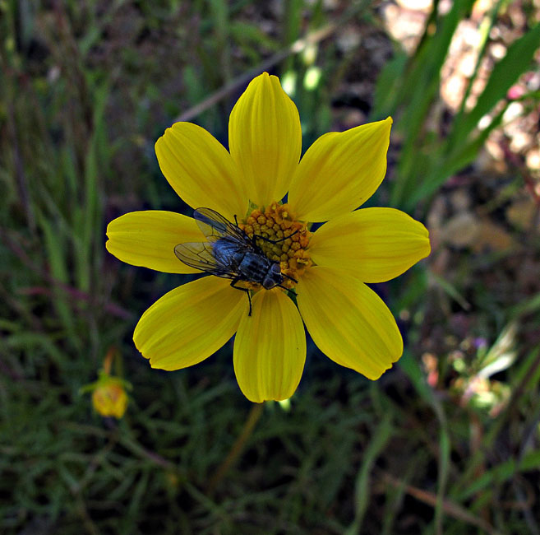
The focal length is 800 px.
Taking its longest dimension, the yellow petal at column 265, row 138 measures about 1.4 cm.
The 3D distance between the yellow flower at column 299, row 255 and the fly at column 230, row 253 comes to 0.8 cm.
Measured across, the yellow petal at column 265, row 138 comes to 0.8 cm.
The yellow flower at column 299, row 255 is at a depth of 8.8 cm.
